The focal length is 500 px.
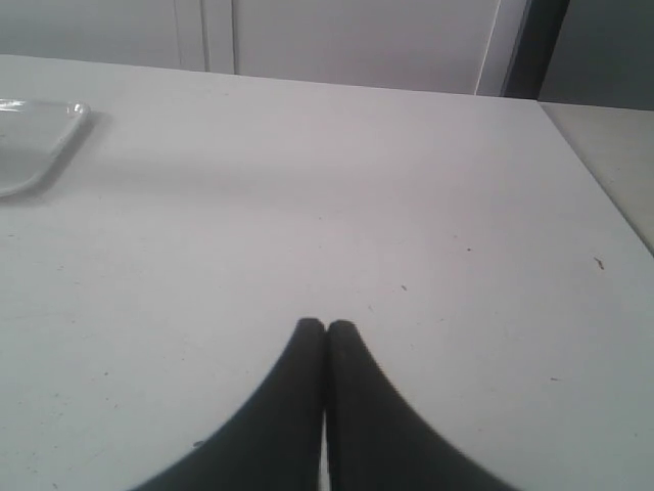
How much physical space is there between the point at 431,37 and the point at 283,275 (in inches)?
34.48

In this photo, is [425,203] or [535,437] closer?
[535,437]

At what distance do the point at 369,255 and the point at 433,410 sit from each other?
0.14 metres

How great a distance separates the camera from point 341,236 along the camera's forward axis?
415 millimetres

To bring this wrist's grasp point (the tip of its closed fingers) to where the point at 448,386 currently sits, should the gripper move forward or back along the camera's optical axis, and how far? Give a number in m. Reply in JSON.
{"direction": "forward", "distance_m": 0.184}

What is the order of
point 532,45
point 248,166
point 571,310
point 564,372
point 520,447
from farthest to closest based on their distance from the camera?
point 532,45
point 248,166
point 571,310
point 564,372
point 520,447

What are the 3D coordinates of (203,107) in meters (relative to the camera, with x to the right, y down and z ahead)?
(-0.145, -0.140, 0.604)

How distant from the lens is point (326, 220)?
0.43m

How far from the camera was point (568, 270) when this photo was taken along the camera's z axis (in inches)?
15.73

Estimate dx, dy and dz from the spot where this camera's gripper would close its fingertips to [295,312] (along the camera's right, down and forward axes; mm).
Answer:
(-19, 28, 223)

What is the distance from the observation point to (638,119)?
2.186 ft

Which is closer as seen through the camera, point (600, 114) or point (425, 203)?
point (425, 203)

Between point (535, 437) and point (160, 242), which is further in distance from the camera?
point (160, 242)

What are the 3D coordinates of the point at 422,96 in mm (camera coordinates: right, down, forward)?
(130, -171, 676)

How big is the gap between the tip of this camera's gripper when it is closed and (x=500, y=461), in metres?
0.20

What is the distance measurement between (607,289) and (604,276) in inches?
0.61

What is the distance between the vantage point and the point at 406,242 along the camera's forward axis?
1.360ft

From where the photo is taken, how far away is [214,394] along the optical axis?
0.29m

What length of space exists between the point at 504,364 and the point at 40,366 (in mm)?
280

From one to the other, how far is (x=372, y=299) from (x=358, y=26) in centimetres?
85.9

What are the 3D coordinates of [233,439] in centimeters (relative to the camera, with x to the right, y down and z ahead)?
(-1.3, 3.0, 7.0)

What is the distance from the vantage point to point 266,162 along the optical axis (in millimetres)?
508

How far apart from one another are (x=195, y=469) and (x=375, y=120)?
571 mm

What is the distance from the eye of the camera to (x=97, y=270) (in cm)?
36.5

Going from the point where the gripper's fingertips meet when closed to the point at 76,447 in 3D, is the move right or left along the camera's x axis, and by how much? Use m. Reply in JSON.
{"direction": "left", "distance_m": 0.126}

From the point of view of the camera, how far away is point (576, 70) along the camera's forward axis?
1009 mm

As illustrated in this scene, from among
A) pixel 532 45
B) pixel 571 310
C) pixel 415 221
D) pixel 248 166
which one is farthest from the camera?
pixel 532 45
